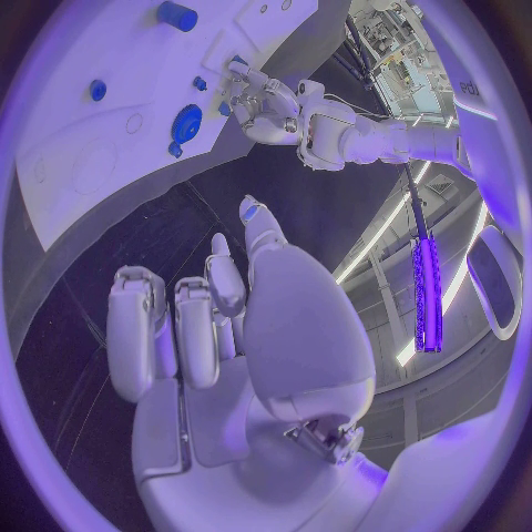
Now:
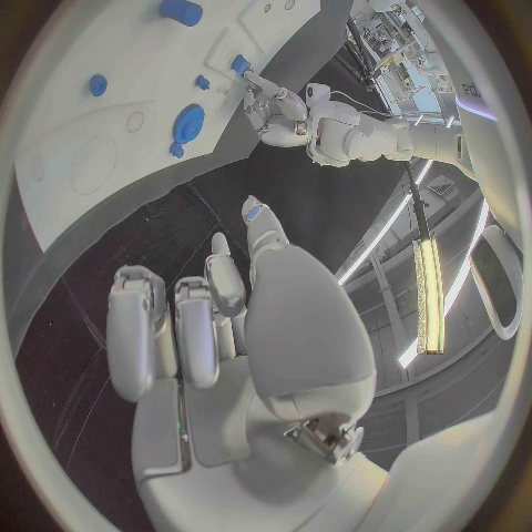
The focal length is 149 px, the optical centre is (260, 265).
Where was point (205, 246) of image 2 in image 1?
[204, 245]
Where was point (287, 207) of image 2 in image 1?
[285, 206]
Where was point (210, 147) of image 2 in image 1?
[208, 147]
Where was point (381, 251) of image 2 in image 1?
[380, 249]
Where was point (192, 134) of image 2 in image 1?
[190, 134]
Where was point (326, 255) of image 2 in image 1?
[324, 253]
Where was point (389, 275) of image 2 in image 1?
[388, 273]
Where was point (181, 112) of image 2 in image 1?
[179, 113]
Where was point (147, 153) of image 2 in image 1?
[147, 153]
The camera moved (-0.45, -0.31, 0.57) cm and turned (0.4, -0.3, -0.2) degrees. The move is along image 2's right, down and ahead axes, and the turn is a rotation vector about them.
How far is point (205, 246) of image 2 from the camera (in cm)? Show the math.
Match in image 1: (204, 245)
Lens distortion: small
Without the rotation = (204, 245) rotated by (-0.4, 0.3, 0.2) degrees = (205, 246)
Parallax in x = 205 − 205 = 0 px, too small to triangulate
Estimated depth ≈ 81.3 cm
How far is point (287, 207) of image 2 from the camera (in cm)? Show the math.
Match in image 1: (285, 206)
Lens distortion: too large to triangulate
Estimated depth ≈ 107.8 cm
